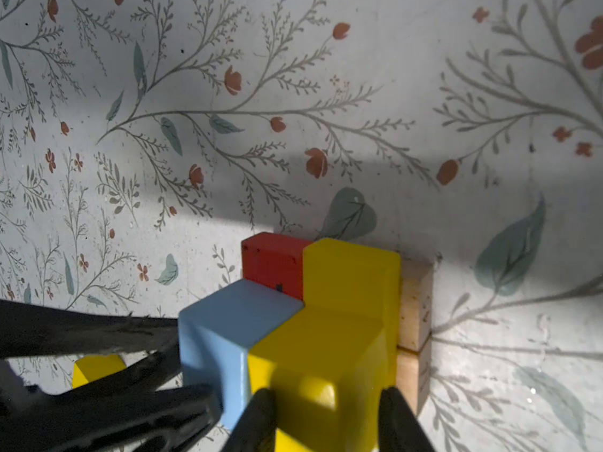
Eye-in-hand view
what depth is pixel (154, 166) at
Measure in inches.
8.4 inches

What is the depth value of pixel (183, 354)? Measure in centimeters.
12.3 centimeters

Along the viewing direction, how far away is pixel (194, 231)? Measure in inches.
8.0 inches

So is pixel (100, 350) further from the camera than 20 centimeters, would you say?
No

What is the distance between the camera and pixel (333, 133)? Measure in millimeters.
138 millimeters

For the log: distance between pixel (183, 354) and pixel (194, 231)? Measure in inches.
3.6 inches

